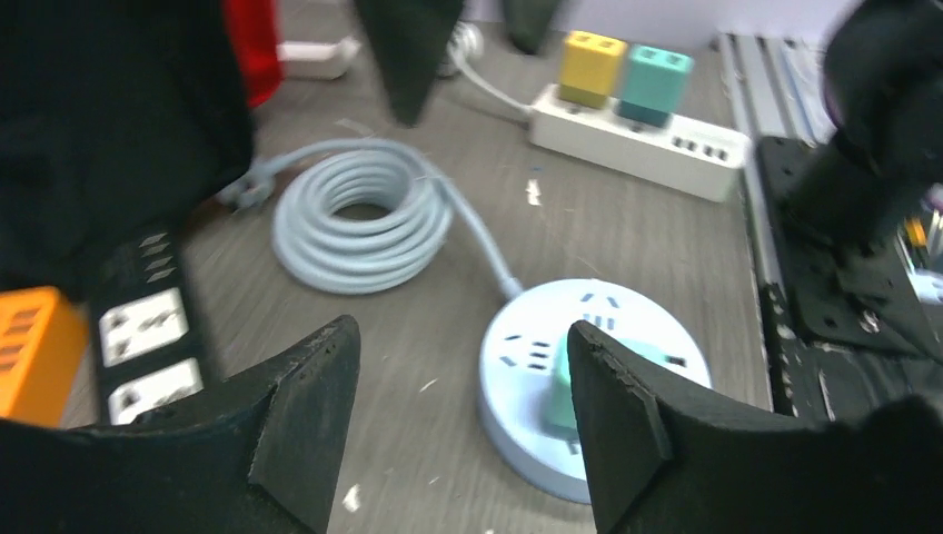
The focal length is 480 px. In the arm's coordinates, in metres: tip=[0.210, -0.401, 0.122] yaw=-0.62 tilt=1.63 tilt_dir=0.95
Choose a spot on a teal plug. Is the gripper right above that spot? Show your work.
Teal plug: pixel (659, 67)
Spot straight below the gripper: (473, 462)
Error right in the picture ≈ 0.130 m
Error up in the picture ≈ 0.236 m
Picture right, in the arm's axes = (cos(yaw), sin(yaw)) = (cos(-0.62), sin(-0.62)) = (0.814, -0.581)
Picture up, in the arm's axes = (-sin(yaw), cos(yaw)) = (0.581, 0.814)
Move = error right × picture right + error up × picture up = 0.130 × (0.814, -0.581) + 0.236 × (0.581, 0.814) = (0.243, 0.117) m
Target = tip + move = (0.210, -0.401) + (0.243, 0.117) = (0.453, -0.284) m
Distance to move = √(0.243² + 0.117²) = 0.270 m
Lined up (within 0.02 m)? 0.270 ≥ 0.02, so no
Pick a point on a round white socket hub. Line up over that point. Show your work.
Round white socket hub: pixel (535, 442)
Spot straight below the gripper: (473, 462)
Error right in the picture ≈ 0.027 m
Error up in the picture ≈ -0.003 m
Picture right, in the arm's axes = (cos(yaw), sin(yaw)) = (cos(-0.62), sin(-0.62)) = (0.814, -0.581)
Picture up, in the arm's axes = (-sin(yaw), cos(yaw)) = (0.581, 0.814)
Move = error right × picture right + error up × picture up = 0.027 × (0.814, -0.581) + (-0.003) × (0.581, 0.814) = (0.020, -0.018) m
Target = tip + move = (0.210, -0.401) + (0.020, -0.018) = (0.230, -0.419) m
Distance to move = √(0.020² + (-0.018)²) = 0.027 m
Lined up to begin with (within 0.02 m)? 0.027 ≥ 0.02, so no
